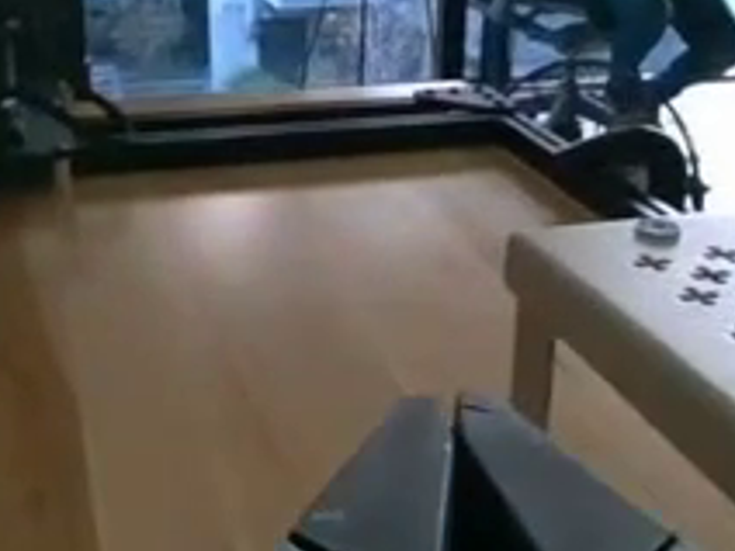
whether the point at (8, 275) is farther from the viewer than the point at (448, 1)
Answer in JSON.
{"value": false}
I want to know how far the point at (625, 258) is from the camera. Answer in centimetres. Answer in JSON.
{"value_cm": 22.4}
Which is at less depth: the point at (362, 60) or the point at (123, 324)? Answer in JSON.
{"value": "point at (123, 324)"}
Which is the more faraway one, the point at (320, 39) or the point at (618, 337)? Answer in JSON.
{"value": "point at (320, 39)"}
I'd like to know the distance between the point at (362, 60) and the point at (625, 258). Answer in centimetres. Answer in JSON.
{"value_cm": 333.0}
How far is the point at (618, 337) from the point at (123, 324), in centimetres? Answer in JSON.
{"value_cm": 37.6}
